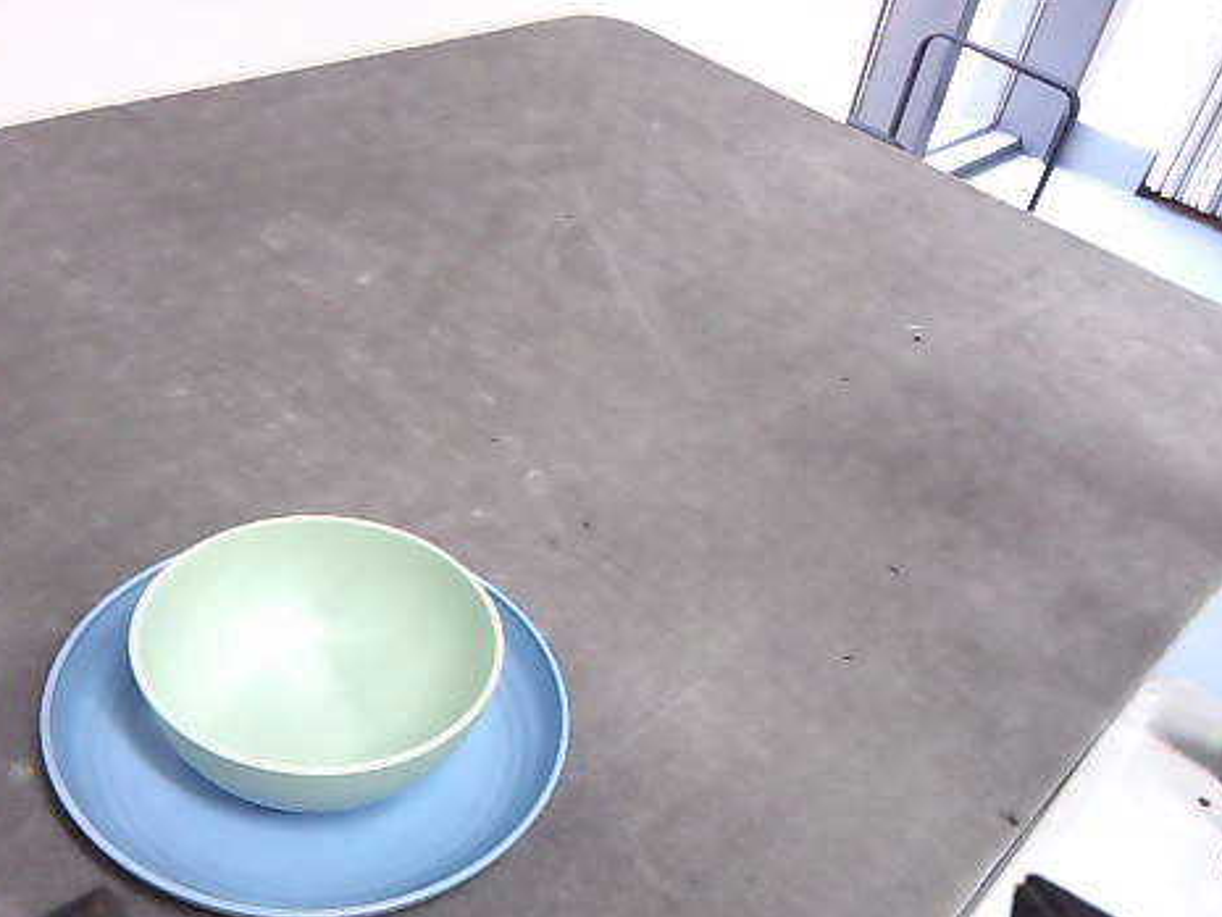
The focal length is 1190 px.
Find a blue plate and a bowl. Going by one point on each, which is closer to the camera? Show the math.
Blue plate: pixel (235, 857), depth ~ 44.1 cm
Bowl: pixel (311, 652), depth ~ 51.3 cm
Compare the depths: 44.1 < 51.3
Closer to the camera: blue plate
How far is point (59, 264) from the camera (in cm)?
71.0
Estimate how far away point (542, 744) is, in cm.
49.6
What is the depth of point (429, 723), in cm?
48.3
